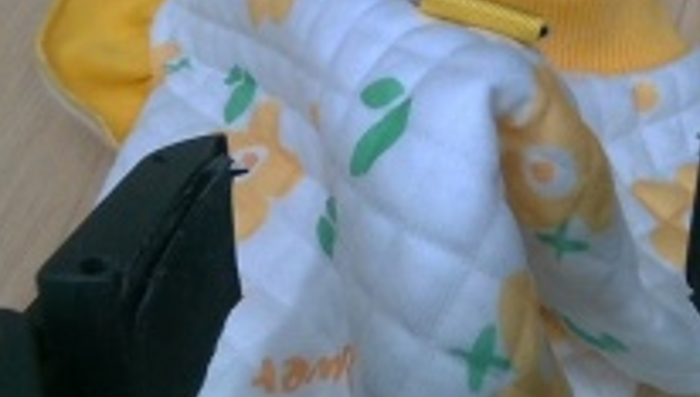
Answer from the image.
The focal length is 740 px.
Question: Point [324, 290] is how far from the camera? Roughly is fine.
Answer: 13 centimeters.

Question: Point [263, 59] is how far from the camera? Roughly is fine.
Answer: 15 centimeters.

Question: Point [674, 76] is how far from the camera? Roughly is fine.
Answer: 16 centimeters.

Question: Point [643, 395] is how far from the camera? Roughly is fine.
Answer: 17 centimeters.

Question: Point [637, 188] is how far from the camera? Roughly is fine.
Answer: 16 centimeters.

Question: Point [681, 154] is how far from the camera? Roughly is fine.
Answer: 16 centimeters.

